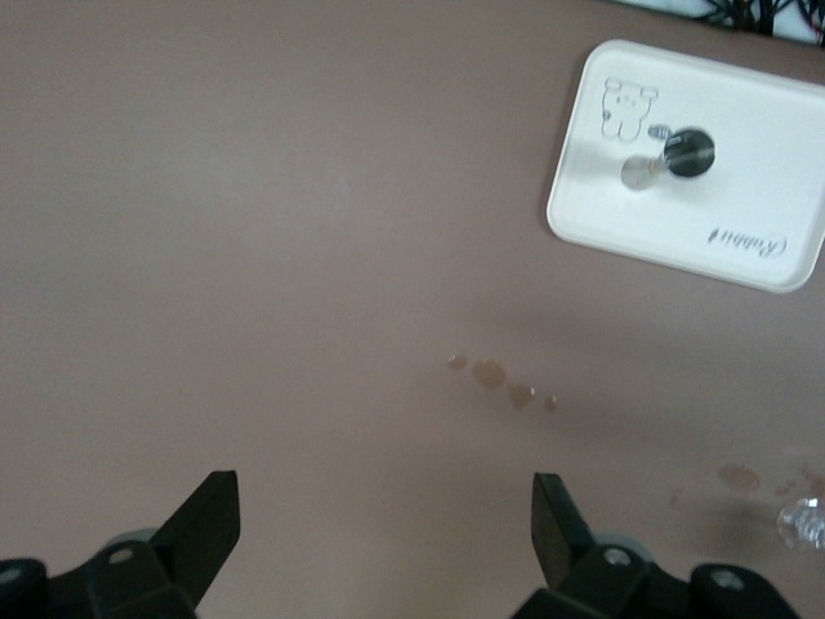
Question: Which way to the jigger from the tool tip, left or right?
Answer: right

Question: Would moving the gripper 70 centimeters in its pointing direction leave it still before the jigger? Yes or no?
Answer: No

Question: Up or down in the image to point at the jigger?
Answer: up

